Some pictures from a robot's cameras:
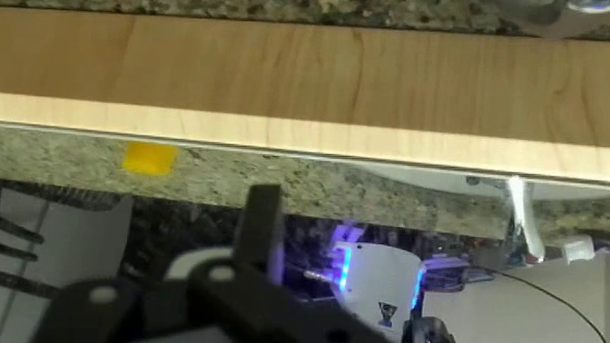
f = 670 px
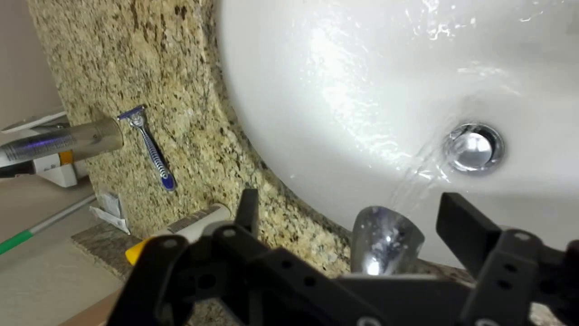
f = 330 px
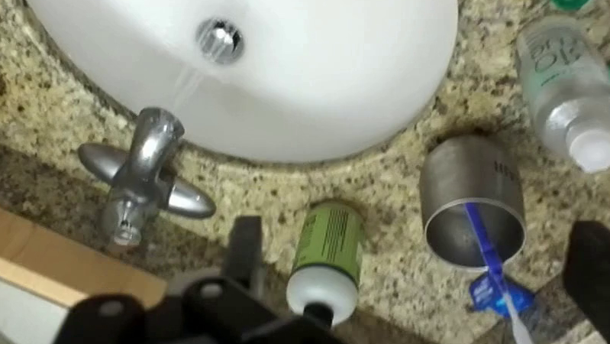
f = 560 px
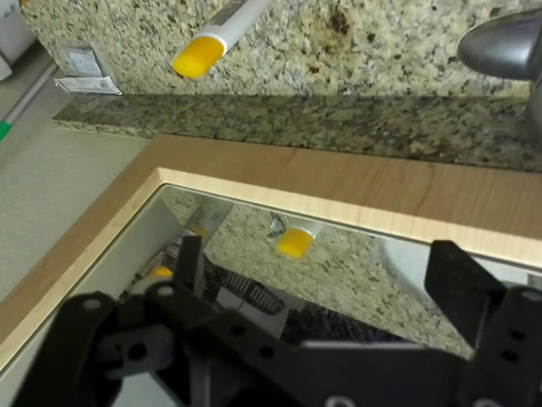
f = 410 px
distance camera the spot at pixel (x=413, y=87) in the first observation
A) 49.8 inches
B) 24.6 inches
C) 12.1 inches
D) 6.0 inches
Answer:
C
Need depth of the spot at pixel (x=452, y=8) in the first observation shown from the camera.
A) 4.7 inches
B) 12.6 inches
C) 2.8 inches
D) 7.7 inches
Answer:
B
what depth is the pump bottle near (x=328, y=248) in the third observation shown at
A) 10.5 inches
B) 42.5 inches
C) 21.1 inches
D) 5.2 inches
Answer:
C
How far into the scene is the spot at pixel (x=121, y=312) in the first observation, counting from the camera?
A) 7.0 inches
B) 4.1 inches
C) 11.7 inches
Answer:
B
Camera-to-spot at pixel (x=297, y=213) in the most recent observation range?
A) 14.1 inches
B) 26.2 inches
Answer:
A
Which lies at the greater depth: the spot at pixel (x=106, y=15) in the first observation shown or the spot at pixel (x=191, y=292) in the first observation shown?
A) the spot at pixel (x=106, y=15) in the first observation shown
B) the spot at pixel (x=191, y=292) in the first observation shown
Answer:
A
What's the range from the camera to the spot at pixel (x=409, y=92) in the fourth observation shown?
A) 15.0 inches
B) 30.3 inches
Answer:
A
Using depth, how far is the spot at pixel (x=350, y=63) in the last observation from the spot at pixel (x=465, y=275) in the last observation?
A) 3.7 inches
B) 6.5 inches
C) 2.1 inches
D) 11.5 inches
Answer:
D
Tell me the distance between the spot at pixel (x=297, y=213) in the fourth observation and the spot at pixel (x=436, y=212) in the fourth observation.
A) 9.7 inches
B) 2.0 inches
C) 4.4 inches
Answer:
C
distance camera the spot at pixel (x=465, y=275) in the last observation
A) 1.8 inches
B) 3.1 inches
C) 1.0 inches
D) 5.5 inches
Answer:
D
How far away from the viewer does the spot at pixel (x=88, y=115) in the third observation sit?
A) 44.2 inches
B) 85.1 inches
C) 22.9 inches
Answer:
C
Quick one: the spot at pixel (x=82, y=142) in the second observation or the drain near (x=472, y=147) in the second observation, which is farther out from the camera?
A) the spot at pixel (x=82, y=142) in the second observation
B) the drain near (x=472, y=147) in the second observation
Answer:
A
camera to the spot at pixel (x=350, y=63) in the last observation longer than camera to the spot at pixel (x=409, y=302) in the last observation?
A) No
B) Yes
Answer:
A
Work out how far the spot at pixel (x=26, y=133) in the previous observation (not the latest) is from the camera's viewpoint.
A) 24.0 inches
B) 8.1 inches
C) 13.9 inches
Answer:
A
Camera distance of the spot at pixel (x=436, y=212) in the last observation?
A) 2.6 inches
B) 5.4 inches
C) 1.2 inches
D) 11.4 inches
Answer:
D
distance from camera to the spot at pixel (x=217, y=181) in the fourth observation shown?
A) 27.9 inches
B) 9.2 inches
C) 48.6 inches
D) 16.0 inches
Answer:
D
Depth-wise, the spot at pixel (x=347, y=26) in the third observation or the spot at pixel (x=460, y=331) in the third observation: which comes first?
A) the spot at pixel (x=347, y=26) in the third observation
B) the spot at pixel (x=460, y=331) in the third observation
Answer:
A
